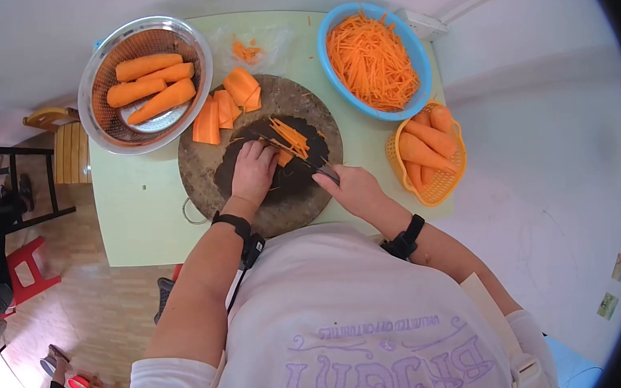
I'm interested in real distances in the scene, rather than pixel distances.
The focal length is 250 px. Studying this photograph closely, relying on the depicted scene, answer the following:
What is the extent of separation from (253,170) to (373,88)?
0.302m

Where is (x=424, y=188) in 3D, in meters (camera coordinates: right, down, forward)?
(0.308, -0.013, 0.615)

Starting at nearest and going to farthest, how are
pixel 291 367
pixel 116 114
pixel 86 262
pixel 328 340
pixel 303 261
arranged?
pixel 291 367 < pixel 328 340 < pixel 303 261 < pixel 116 114 < pixel 86 262

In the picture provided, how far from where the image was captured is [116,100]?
14.92 inches

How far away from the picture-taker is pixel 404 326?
0.596 ft

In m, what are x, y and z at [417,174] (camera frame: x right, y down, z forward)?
(0.280, -0.049, 0.596)

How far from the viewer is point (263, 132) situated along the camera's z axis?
476mm

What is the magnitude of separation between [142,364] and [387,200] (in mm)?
395

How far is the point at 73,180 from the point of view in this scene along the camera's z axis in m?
0.708

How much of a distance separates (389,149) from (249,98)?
340mm

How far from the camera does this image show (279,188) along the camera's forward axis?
502mm

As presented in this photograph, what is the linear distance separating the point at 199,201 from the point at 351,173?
30.0 centimetres

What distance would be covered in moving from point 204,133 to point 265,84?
0.163 m

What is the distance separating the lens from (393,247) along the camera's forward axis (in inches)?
15.17

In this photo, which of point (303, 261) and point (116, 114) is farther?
point (116, 114)

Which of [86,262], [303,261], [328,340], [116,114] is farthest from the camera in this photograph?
[86,262]

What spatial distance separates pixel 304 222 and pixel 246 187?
155mm

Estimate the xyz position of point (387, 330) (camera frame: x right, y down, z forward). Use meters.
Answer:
(0.071, 0.116, 0.184)

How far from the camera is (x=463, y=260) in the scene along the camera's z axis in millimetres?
317

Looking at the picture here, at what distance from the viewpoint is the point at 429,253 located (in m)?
0.338

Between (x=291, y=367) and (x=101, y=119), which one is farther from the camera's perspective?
(x=101, y=119)

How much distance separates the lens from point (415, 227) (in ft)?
1.189
